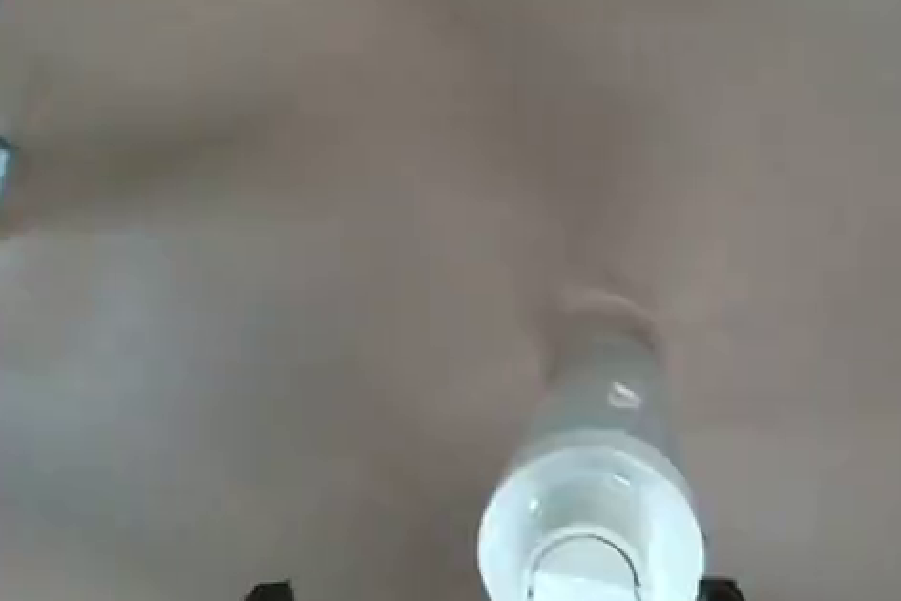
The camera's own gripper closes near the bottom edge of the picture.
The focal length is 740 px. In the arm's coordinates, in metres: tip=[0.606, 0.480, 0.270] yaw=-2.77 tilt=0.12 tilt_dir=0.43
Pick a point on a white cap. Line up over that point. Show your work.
White cap: pixel (592, 579)
Where the gripper would land: (517, 555)
Error right in the picture: about 0.018 m
Error up in the picture: about -0.001 m
Picture right, in the arm's axes = (cos(yaw), sin(yaw)) = (cos(-2.77), sin(-2.77)) = (-0.932, -0.363)
Picture up, in the arm's axes = (-sin(yaw), cos(yaw)) = (0.363, -0.932)
Move = error right * picture right + error up * picture up = 0.018 * (-0.932, -0.363) + (-0.001) * (0.363, -0.932) = (-0.017, -0.006) m
New position = tip + move = (0.606, 0.480) + (-0.017, -0.006) = (0.589, 0.474) m
Distance to move = sqrt((-0.017)^2 + (-0.006)^2) = 0.018 m
Lined up before the move (within 0.02 m)? 0.018 < 0.02, so yes
